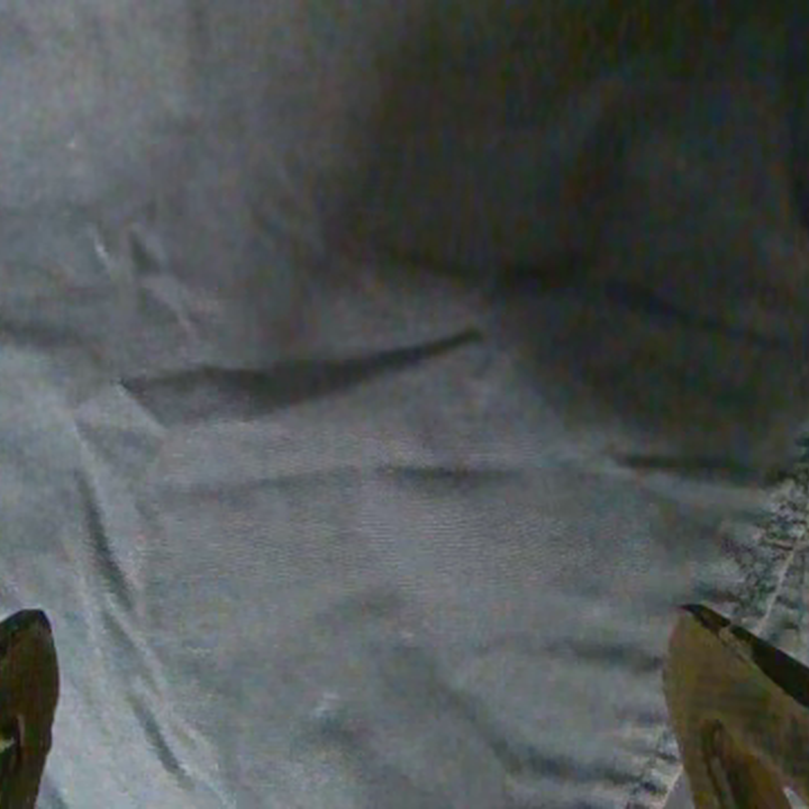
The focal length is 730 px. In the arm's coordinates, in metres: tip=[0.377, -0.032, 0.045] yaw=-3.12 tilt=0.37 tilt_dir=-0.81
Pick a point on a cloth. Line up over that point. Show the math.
Cloth: pixel (308, 335)
Going straight down, the gripper lands at: (425, 530)
Error right in the picture ≈ -0.025 m
Error up in the picture ≈ 0.040 m
Picture right, in the arm's axes = (cos(yaw), sin(yaw)) = (cos(-3.12), sin(-3.12)) = (-1.000, -0.022)
Picture up, in the arm's axes = (-sin(yaw), cos(yaw)) = (0.022, -1.000)
Move = error right × picture right + error up × picture up = -0.025 × (-1.000, -0.022) + 0.040 × (0.022, -1.000) = (0.026, -0.039) m
Target = tip + move = (0.377, -0.032) + (0.026, -0.039) = (0.403, -0.071) m
Length of the move = √(0.026² + (-0.039)²) = 0.047 m
Lined up to begin with (within 0.02 m)? 0.047 ≥ 0.02, so no
